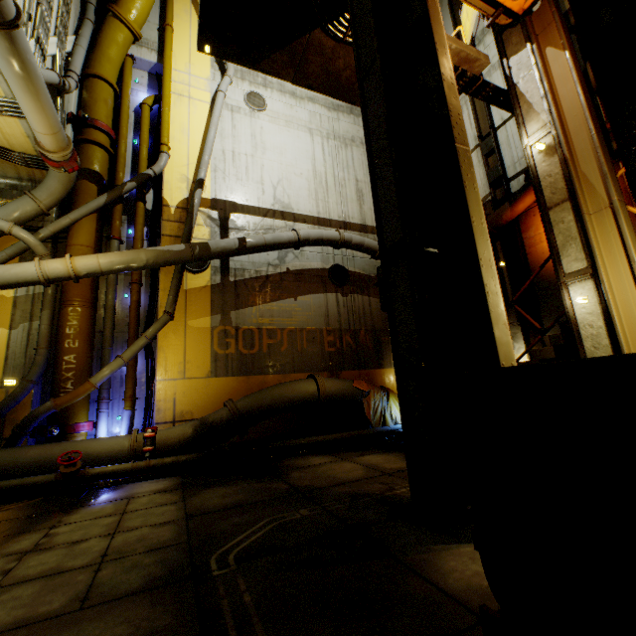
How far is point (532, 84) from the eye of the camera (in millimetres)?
6555

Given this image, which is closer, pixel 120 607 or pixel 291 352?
pixel 120 607

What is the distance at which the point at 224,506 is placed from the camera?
13.7ft

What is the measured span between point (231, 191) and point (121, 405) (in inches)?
274

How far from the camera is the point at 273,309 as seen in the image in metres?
9.80

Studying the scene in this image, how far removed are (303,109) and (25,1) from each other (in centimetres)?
822

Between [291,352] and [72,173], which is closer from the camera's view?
[72,173]

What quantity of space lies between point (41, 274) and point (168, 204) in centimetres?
386

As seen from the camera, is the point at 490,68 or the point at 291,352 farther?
the point at 490,68

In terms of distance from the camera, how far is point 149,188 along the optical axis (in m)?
9.59

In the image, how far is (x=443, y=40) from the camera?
407 centimetres

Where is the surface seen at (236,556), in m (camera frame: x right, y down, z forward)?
(-0.73, 2.13, 2.85)

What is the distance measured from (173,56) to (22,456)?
1212cm

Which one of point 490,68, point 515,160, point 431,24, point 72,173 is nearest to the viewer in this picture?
point 431,24

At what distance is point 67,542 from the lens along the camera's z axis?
3.44 metres

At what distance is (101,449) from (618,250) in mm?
9941

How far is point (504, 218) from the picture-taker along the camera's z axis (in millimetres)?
9086

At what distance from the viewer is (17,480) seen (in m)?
5.43

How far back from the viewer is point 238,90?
11.2 metres

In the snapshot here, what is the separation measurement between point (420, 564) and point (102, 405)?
7758 mm

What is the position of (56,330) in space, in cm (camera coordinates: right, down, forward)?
(-646, 31, 784)

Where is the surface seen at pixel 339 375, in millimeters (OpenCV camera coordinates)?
(684, 1829, 10180)

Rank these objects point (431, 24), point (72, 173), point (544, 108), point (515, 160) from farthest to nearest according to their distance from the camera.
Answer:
point (515, 160) > point (72, 173) > point (544, 108) > point (431, 24)
